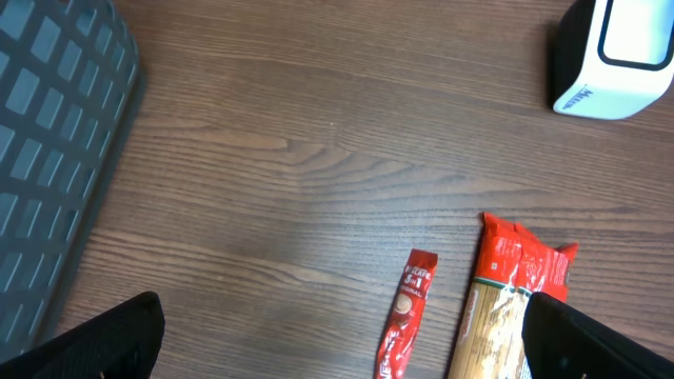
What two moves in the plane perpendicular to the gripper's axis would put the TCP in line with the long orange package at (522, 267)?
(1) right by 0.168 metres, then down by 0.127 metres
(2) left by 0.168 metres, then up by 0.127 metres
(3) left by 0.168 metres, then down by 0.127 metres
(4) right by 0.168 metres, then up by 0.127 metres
(1)
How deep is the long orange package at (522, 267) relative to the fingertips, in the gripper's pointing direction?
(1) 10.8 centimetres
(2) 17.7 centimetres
(2)
